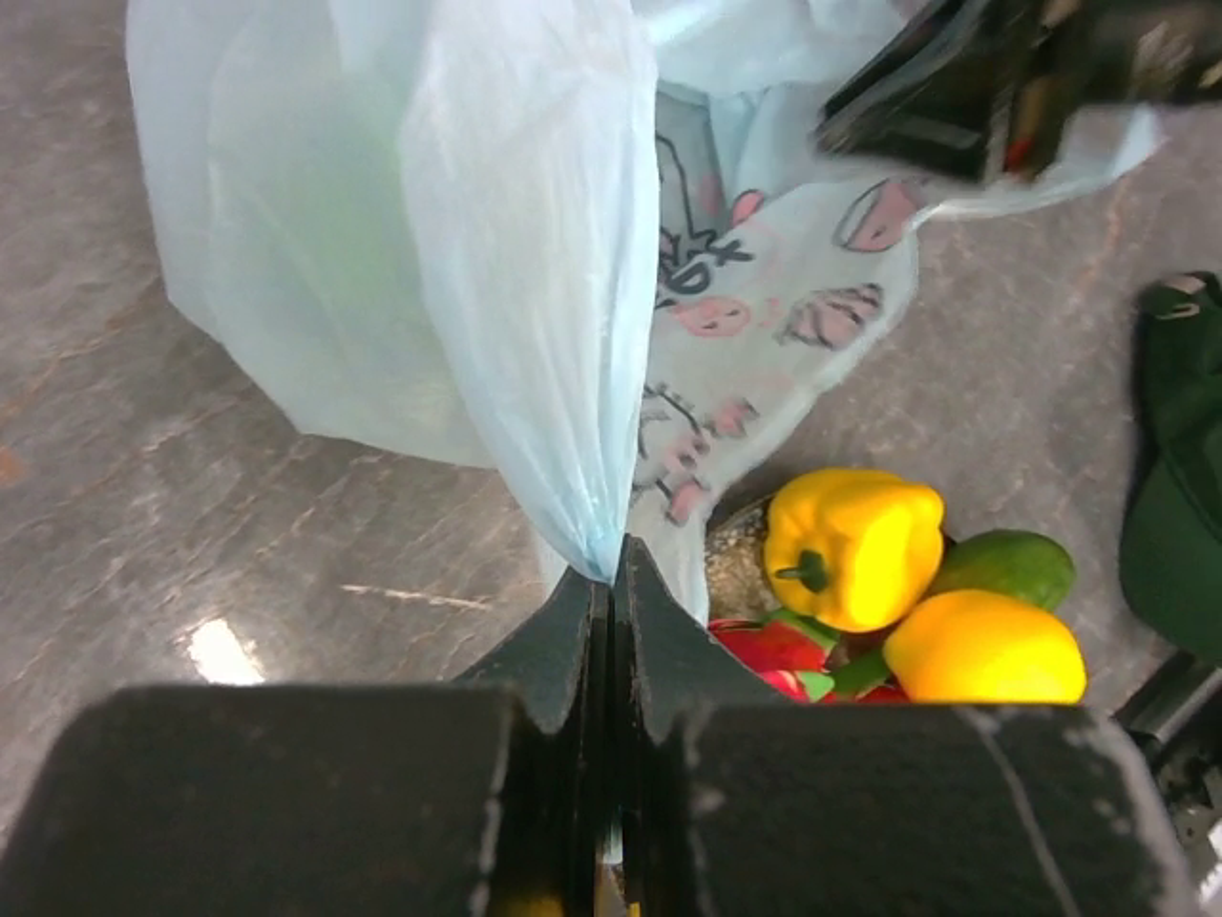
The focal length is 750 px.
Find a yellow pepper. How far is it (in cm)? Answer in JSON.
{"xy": [854, 535], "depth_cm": 33.7}
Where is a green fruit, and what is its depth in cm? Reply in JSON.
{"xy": [1020, 564], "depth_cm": 39.2}
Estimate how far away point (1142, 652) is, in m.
0.527
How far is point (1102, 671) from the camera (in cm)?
51.0
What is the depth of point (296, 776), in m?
0.032
